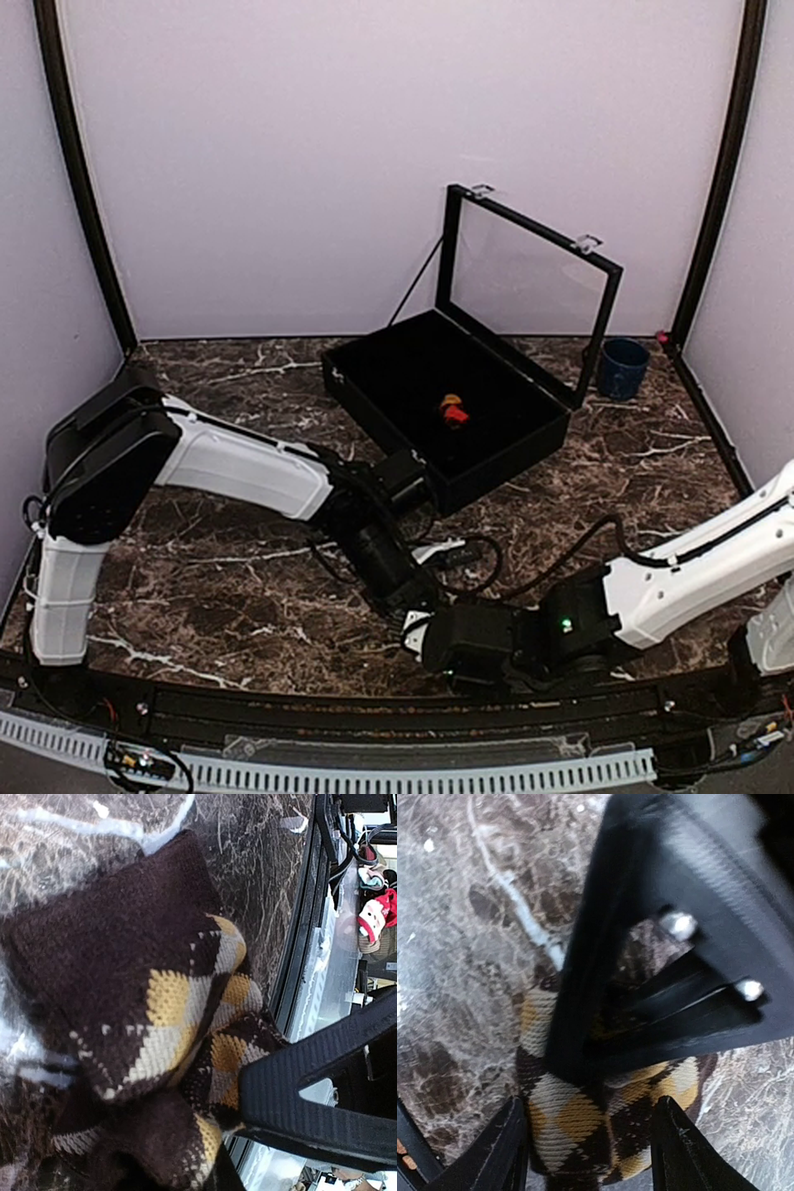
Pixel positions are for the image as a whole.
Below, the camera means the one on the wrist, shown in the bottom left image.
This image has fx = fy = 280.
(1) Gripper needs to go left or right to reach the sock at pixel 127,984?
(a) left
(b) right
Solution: a
